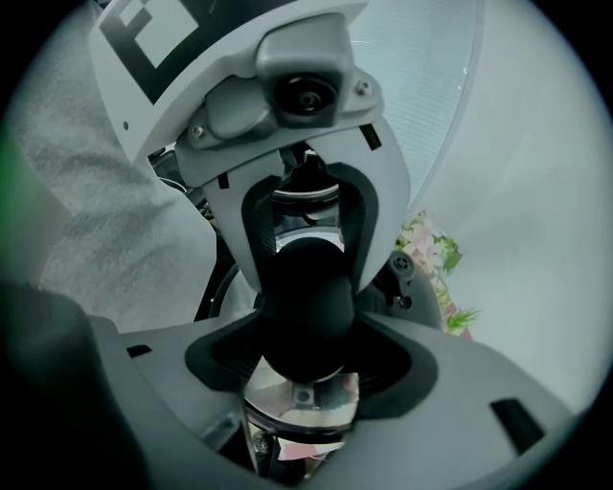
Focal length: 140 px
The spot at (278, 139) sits 2.5 inches from the camera.
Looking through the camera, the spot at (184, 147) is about 2.5 inches away.
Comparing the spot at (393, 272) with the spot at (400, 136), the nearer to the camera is the spot at (393, 272).
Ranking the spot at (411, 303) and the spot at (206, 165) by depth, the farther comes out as the spot at (411, 303).
